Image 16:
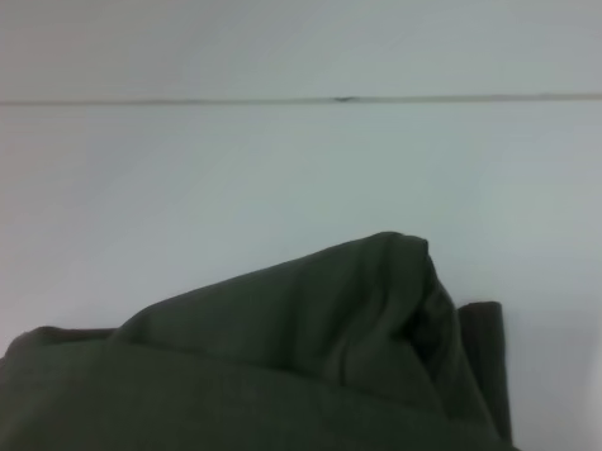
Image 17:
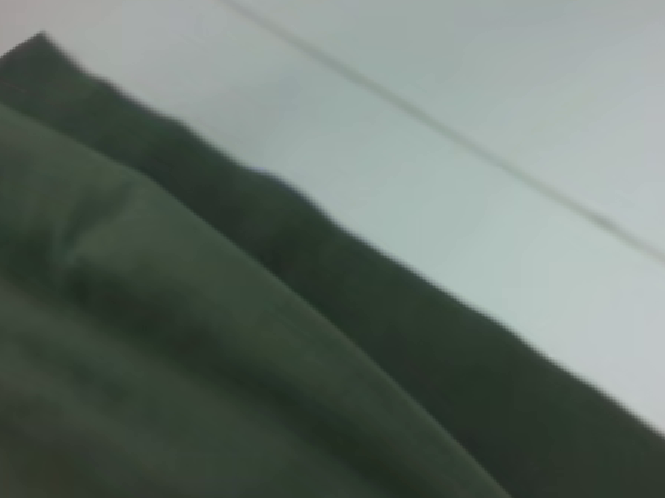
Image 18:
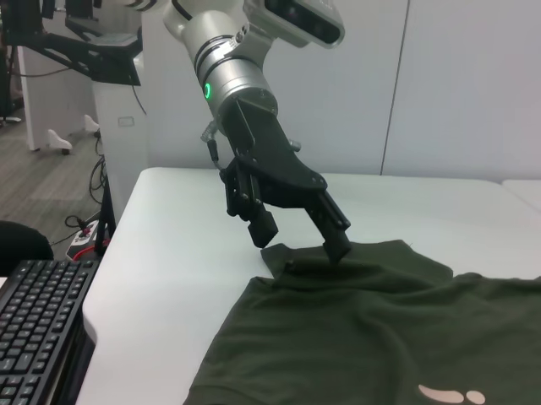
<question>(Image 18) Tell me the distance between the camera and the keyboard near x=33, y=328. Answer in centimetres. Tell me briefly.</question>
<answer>About 68.1 centimeters.</answer>
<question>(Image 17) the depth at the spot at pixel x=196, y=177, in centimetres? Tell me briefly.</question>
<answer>Roughly 49.3 centimeters.</answer>
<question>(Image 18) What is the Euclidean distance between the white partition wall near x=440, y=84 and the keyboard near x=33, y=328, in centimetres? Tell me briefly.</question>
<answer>Roughly 68.4 centimeters in a straight line.</answer>
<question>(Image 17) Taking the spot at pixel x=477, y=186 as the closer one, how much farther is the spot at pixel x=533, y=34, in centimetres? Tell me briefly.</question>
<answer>8.6 centimeters, approximately.</answer>
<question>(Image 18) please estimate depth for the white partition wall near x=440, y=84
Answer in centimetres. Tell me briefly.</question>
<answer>About 80.0 centimeters.</answer>
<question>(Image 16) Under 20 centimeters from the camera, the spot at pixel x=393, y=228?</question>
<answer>no</answer>
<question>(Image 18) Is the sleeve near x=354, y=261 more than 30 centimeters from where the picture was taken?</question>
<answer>yes</answer>
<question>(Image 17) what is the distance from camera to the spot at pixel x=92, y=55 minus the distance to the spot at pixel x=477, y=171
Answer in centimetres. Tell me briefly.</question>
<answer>Just about 9.0 centimeters.</answer>
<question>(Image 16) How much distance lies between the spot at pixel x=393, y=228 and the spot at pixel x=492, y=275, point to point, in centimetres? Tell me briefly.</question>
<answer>Around 5.5 centimeters, point to point.</answer>
